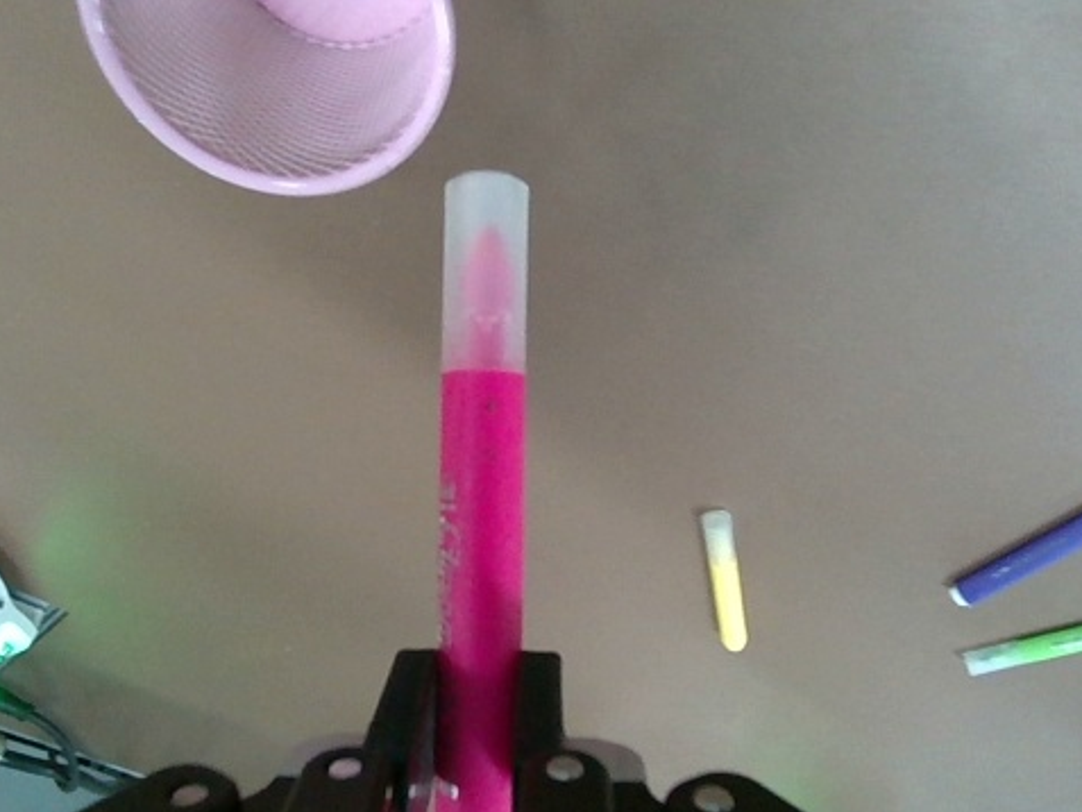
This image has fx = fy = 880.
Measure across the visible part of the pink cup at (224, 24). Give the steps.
Real size ≈ 9.1 cm
Opposite edges: (82, 24), (452, 24)
Apparent size = 452 - 82 = 370 px
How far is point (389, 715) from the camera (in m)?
0.136
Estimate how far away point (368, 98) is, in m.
0.270
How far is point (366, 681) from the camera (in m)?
0.626
